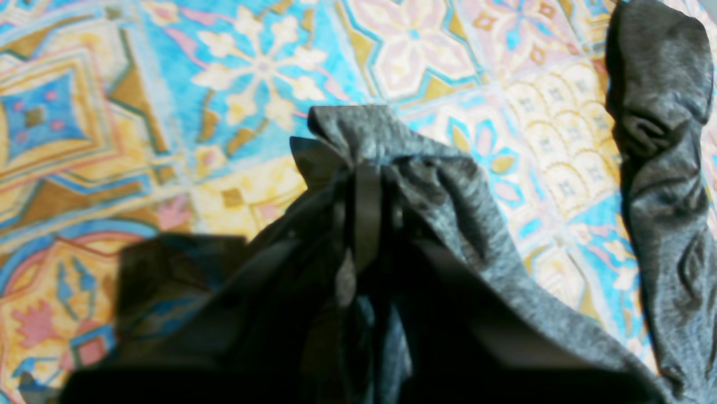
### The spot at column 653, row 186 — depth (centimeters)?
18.1

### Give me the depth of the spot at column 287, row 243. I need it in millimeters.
79

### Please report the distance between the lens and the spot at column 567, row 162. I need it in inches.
7.3

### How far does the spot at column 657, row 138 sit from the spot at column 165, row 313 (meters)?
0.282

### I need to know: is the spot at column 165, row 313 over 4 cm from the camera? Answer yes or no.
Yes

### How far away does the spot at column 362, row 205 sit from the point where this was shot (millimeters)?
95

